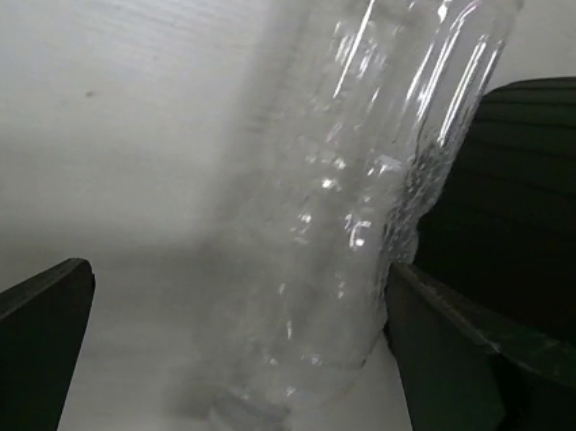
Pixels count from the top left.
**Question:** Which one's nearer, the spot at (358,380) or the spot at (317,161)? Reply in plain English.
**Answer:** Between the spot at (358,380) and the spot at (317,161), the one more in the foreground is the spot at (317,161).

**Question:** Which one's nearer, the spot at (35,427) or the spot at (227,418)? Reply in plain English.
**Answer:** Between the spot at (35,427) and the spot at (227,418), the one more in the foreground is the spot at (35,427).

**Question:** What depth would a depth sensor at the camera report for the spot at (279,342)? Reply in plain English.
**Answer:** From the lens, the spot at (279,342) is about 19.6cm away.

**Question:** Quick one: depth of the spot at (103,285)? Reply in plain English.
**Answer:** Relative to the camera, the spot at (103,285) sits at a depth of 19.3cm.

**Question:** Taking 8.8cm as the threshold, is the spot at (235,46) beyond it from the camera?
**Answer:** Yep

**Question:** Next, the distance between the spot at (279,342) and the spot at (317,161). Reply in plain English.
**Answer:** A straight line from the spot at (279,342) to the spot at (317,161) would be 6.9cm long.

